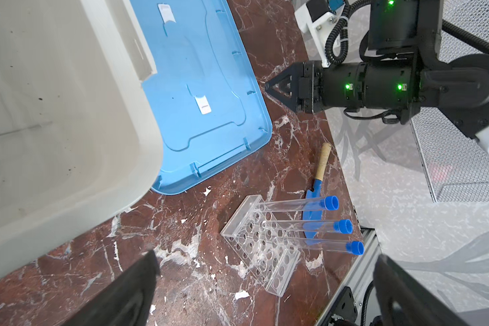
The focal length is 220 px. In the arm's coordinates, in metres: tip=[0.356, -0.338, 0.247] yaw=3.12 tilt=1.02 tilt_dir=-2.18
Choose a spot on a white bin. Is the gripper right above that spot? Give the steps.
White bin: at (55, 139)
Spot straight below the gripper: (125, 240)
Error right in the picture ≈ -0.082 m
Error up in the picture ≈ 0.094 m
Picture right, in the arm's axes = (cos(yaw), sin(yaw)) = (cos(3.12), sin(3.12)) = (-1.000, 0.022)
Picture up, in the arm's axes = (-sin(yaw), cos(yaw)) = (-0.022, -1.000)
Move = error right × picture right + error up × picture up = -0.082 × (-1.000, 0.022) + 0.094 × (-0.022, -1.000) = (0.080, -0.096) m
Goal = tip + move = (0.356, -0.338) + (0.080, -0.096) = (0.436, -0.434) m
Distance to move = √(0.080² + (-0.096)²) = 0.125 m
Lined up (within 0.02 m)? 0.125 ≥ 0.02, so no
